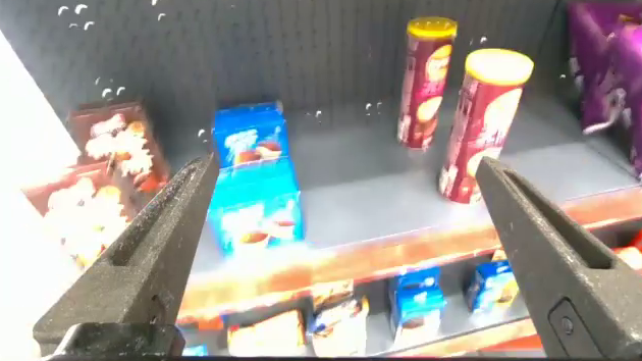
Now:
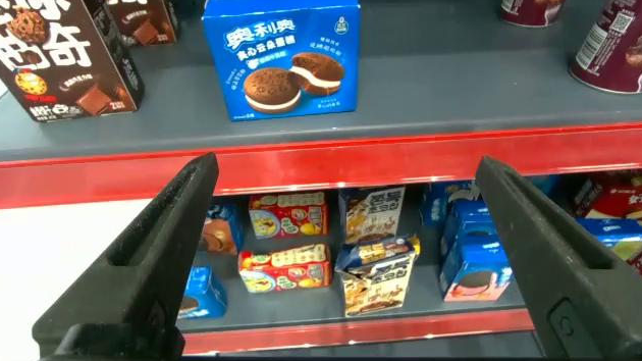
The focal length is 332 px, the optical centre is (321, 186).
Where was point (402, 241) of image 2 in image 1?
[354, 302]
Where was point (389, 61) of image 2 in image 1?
[325, 191]
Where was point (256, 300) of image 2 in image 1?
out of view
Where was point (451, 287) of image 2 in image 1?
[398, 330]
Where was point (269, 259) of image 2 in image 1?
[253, 330]
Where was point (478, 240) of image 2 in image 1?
[412, 292]
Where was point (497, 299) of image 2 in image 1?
[436, 334]
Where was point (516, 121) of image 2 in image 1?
[403, 235]
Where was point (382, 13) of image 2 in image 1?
[318, 141]
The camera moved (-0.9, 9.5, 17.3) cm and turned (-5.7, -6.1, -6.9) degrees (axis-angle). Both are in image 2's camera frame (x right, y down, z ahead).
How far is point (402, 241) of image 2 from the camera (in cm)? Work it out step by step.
In image 1: (354, 302)
Lens distortion: small
Without the rotation = (354, 302) rotated by (5.7, 6.1, 6.9) degrees = (377, 273)
Parallax in y = 273 − 241 = 32 px
Pixels from centre = 273 − 186 = 87 px
Depth = (focal length × move down − pixels from centre × move ahead) ÷ parallax = (332 × 9.5 − 87 × 17.3) ÷ 32 = (3154 − 1505.1) ÷ 32 = 1648.9 ÷ 32 = 51.5 cm
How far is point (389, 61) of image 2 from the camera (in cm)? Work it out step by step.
In image 1: (325, 191)
Lens distortion: small
Without the rotation = (325, 191) rotated by (5.7, 6.1, 6.9) degrees = (362, 160)
Parallax in y = 160 − 61 = 99 px
Pixels from centre = 160 − 186 = -26 px
Depth = (focal length × move down − pixels from centre × move ahead) ÷ parallax = (332 × 9.5 − (-26) × 17.3) ÷ 99 = (3154 − (-449.8)) ÷ 99 = 3603.8 ÷ 99 = 36.4 cm
